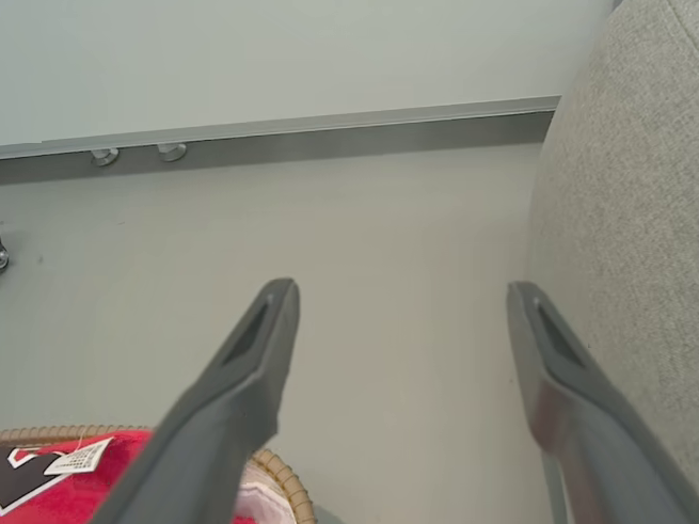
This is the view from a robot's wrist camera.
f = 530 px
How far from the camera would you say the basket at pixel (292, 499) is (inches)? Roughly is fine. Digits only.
11
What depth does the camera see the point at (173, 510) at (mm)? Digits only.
64
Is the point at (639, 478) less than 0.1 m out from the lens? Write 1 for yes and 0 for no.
1
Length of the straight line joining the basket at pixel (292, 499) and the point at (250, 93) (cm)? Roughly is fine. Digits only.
49
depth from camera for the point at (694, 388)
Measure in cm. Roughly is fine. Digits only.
15
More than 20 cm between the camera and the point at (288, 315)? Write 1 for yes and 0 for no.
0
